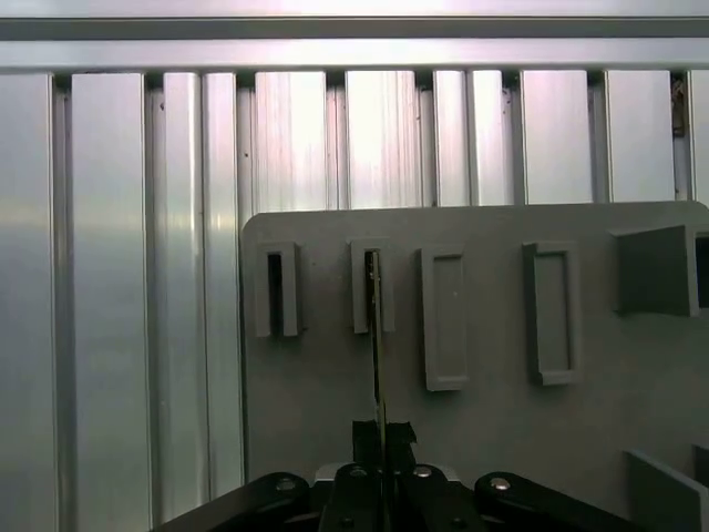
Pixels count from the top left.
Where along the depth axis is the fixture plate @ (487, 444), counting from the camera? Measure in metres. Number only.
0.185

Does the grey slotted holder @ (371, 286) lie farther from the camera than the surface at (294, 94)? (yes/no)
No.

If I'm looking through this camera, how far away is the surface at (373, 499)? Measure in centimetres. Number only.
10.2

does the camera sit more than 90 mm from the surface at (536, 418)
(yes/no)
Yes.

